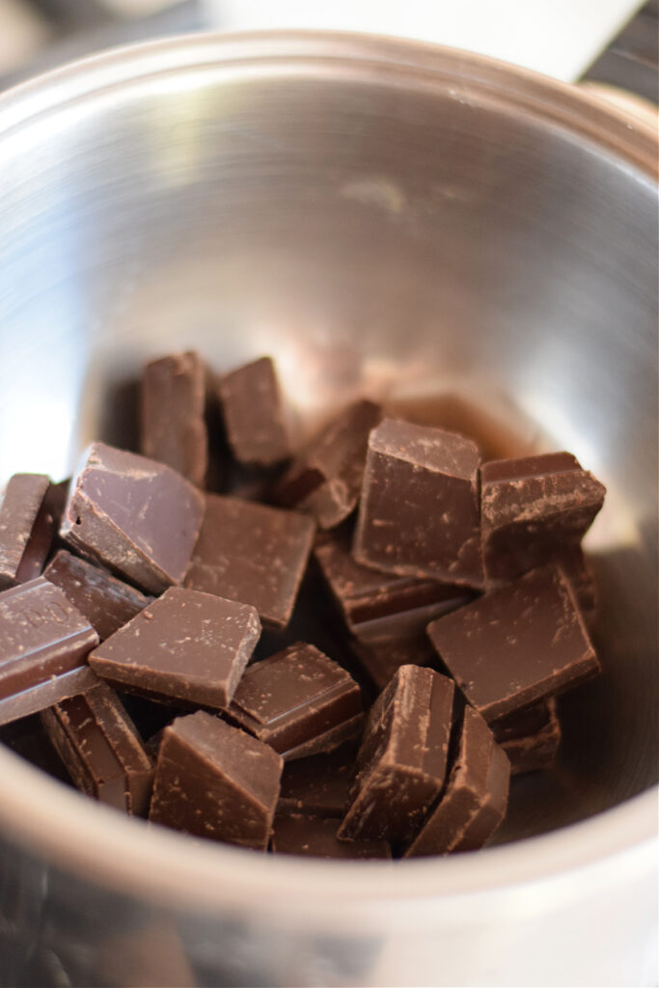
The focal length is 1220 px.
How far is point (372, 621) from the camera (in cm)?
23.3
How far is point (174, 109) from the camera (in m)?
0.235
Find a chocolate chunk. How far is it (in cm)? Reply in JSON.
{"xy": [401, 756], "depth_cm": 18.8}
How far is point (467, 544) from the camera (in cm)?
22.9
